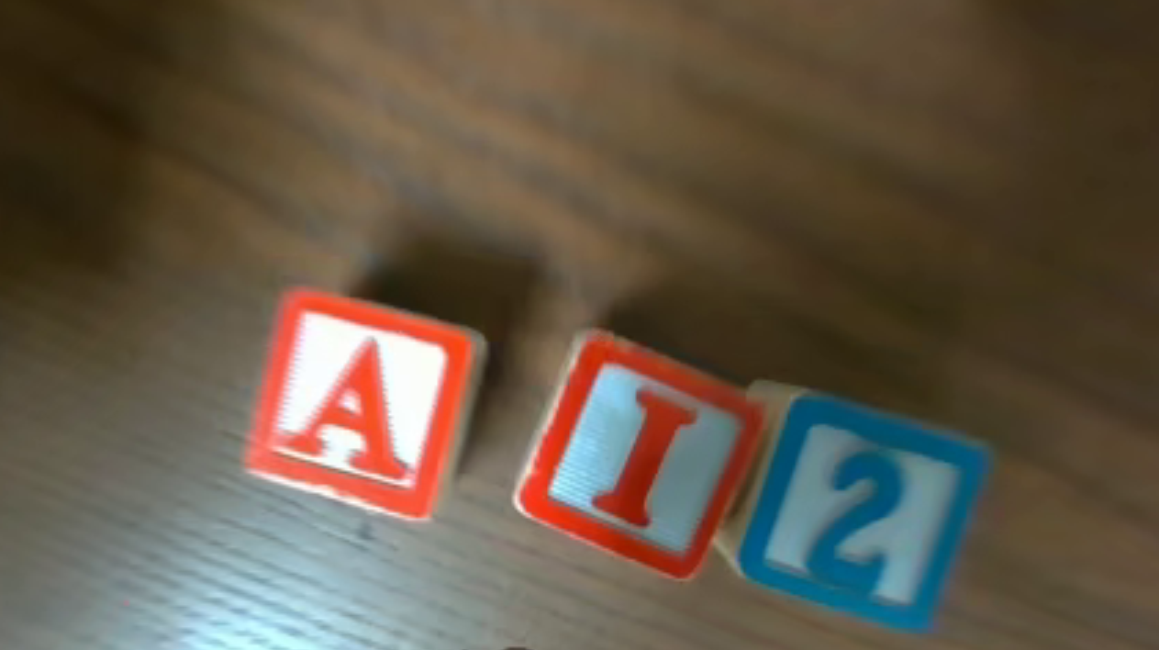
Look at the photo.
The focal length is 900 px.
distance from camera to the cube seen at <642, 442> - 133 mm
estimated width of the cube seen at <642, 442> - 30 mm
